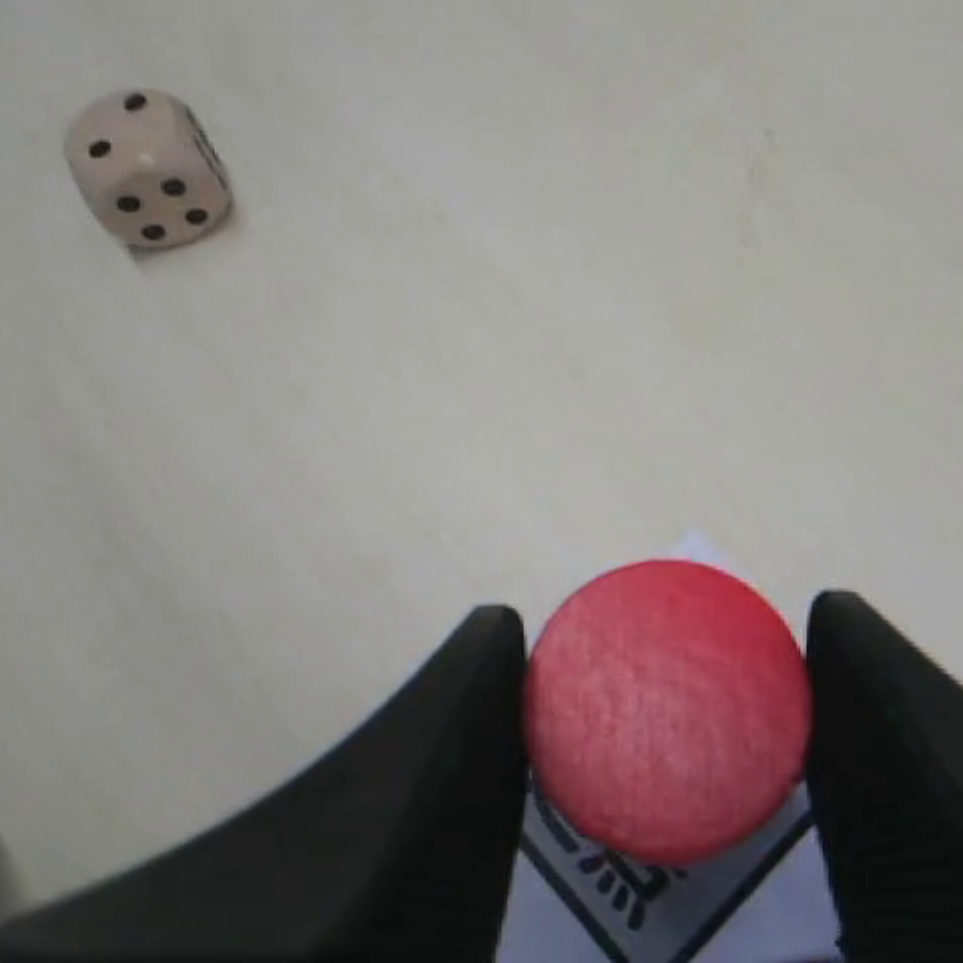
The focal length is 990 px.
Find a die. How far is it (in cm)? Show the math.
Pixel: (149, 167)
Edge pixels: (87, 202), (207, 137)
Size in the image = √((207 − 87)² + (202 − 137)²) = 136 px
Actual size ≈ 3.4 cm
Depth = focal length × actual size ÷ size in the image = 990 × 3.4 ÷ 136 = 24.8 cm
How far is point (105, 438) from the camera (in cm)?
24.3
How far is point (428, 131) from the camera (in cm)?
28.0
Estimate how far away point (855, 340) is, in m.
0.239
